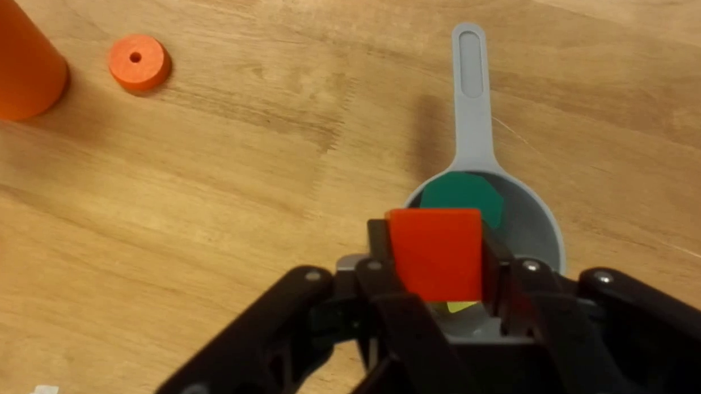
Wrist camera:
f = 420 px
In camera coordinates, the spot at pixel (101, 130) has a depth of 26.8 cm.
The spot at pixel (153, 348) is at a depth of 24.3 cm.
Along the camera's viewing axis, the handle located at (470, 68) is 22.5 cm out.
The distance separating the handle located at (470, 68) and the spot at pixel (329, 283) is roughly 15.7 cm.
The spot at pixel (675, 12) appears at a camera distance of 30.0 cm.
